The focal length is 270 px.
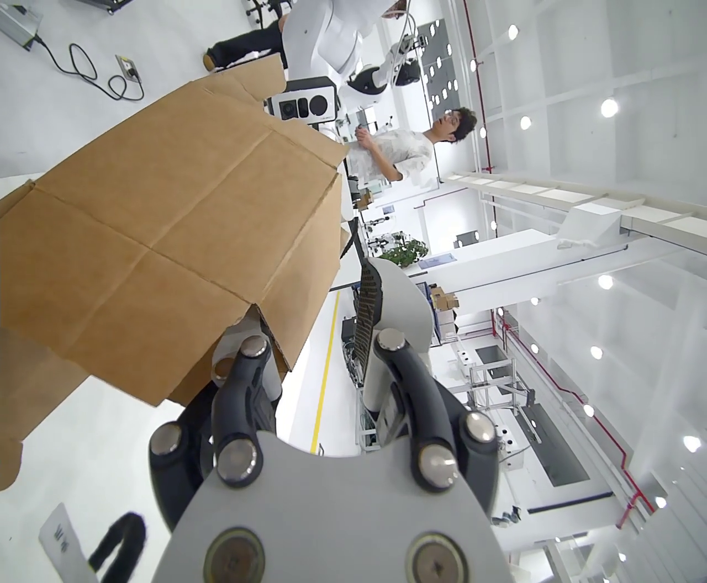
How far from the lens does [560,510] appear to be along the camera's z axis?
5.58 m

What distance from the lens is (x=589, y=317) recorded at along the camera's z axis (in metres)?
4.93

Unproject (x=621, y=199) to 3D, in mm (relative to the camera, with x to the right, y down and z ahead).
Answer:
(4459, -1370, 3743)

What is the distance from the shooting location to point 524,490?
5840 millimetres

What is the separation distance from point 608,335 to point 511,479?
4116 mm

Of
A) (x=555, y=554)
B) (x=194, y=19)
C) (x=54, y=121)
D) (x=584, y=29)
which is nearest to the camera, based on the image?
(x=54, y=121)

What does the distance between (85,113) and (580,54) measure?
22.530ft

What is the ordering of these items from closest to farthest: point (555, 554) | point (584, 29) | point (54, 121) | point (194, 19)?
point (54, 121)
point (194, 19)
point (584, 29)
point (555, 554)

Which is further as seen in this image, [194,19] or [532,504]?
[532,504]

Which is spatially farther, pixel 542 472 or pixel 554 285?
pixel 542 472

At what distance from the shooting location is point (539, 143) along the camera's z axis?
17.897 ft

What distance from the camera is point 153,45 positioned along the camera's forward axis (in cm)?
136.3

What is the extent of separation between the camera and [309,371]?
8.002 feet

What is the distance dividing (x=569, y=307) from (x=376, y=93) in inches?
236.60

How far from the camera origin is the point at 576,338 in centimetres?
540.8

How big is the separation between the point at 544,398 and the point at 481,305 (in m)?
3.95

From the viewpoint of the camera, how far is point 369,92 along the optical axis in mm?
2166

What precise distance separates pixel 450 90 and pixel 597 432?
933.2 cm

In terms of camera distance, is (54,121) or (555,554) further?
(555,554)

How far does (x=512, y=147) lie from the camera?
622.4 centimetres

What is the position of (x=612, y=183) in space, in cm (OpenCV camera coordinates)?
(482.9, -181.8, 418.4)

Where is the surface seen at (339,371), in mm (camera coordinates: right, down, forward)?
(10, 1063, 3289)

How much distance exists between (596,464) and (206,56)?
391.26 inches
